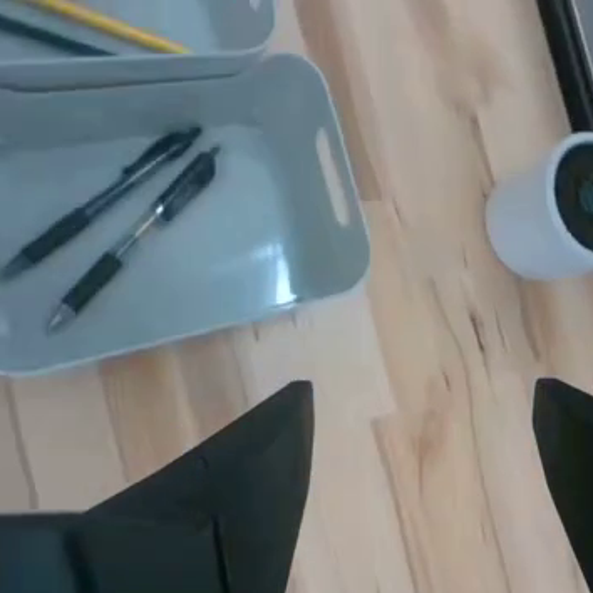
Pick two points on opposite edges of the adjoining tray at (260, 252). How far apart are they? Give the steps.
True size ≈ 14.2 cm
Edges: (112, 90), (172, 339)
Size in pixels = √((172 - 112)² + (339 - 90)²) = 256 px
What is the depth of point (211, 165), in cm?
34.3
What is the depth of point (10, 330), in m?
0.297
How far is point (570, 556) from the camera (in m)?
0.423
